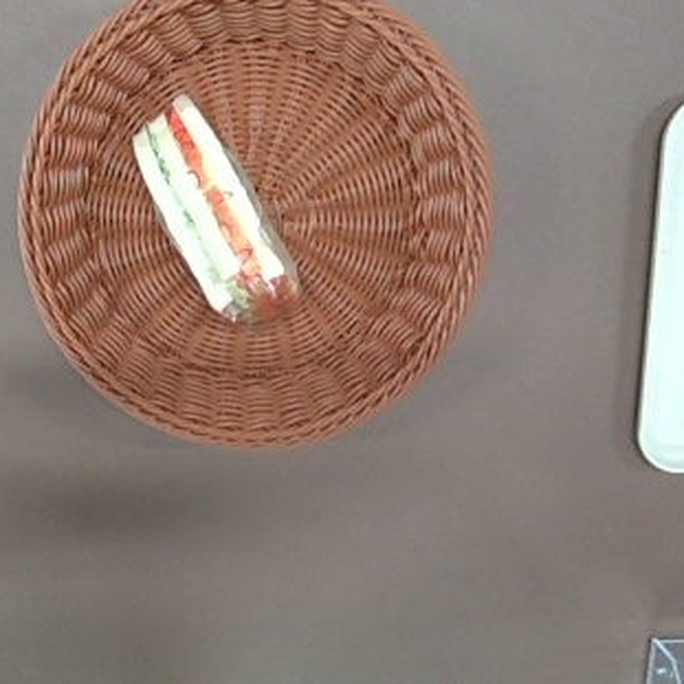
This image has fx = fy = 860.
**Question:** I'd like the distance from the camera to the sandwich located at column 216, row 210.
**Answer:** 48.4 centimeters.

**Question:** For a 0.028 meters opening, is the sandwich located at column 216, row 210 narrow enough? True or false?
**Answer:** False.

